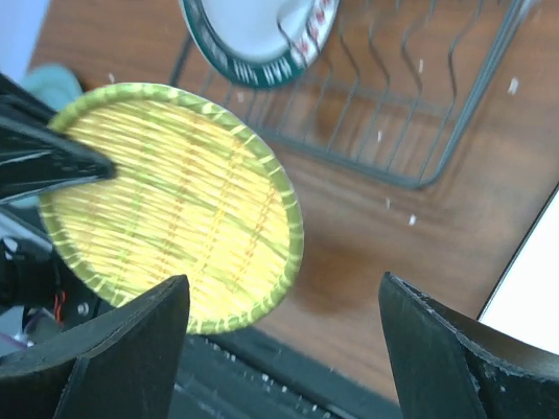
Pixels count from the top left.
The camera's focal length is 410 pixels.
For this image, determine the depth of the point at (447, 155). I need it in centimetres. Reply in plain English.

The point at (447, 155) sits about 35.8 cm away.

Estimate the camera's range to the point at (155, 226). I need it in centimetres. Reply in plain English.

Around 27.7 cm.

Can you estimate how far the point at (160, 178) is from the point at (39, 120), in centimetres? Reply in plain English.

About 7.5 cm.

